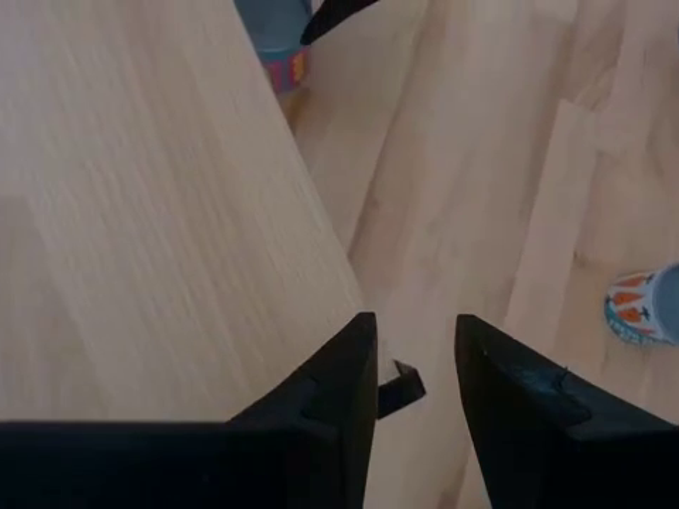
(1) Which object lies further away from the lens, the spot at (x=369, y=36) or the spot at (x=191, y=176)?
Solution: the spot at (x=369, y=36)
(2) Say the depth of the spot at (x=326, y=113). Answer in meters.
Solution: 0.377m
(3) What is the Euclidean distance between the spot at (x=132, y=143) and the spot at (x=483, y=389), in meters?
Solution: 0.191m
